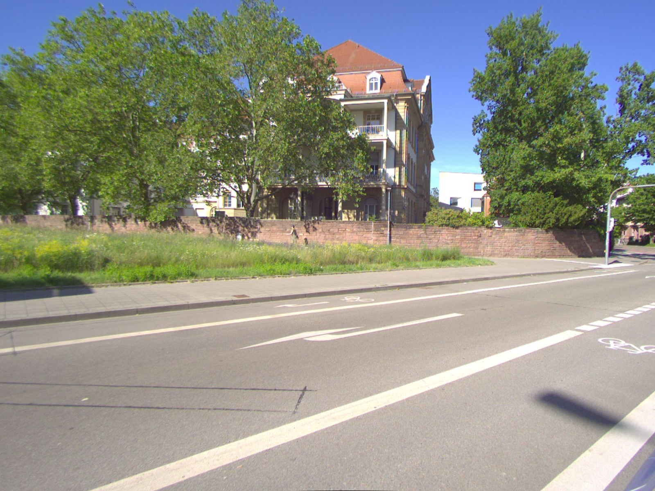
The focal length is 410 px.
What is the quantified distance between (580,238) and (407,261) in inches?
908

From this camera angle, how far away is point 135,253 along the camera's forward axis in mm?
12785

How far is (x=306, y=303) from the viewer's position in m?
9.56

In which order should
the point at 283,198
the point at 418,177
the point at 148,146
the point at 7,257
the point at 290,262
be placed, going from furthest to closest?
the point at 418,177 > the point at 283,198 > the point at 148,146 > the point at 290,262 > the point at 7,257

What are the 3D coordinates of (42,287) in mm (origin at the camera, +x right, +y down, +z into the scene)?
(-6522, 936, 9709)

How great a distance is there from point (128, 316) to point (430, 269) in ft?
40.9

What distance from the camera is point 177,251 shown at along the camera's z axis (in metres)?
14.7

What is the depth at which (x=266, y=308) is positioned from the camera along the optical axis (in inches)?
348

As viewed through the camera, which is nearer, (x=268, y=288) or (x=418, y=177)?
(x=268, y=288)

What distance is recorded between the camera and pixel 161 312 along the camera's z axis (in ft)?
27.3

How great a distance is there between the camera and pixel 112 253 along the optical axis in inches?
485

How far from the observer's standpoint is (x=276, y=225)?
105 ft

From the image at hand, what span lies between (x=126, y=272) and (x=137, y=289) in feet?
4.31

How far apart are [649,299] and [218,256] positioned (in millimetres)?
13063

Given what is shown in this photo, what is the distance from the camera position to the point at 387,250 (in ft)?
64.0

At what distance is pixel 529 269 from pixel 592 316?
11.8 m

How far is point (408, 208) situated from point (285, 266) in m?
33.6

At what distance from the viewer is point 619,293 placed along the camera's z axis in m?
11.6

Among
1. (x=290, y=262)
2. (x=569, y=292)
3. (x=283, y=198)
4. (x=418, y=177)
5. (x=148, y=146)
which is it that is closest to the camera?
(x=569, y=292)

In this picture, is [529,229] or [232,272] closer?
[232,272]

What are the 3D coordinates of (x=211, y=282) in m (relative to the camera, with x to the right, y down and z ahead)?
(-3.24, 1.00, 11.57)

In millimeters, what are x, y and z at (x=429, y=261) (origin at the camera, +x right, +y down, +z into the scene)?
(4847, 722, 19112)

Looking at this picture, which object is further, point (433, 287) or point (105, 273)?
point (433, 287)
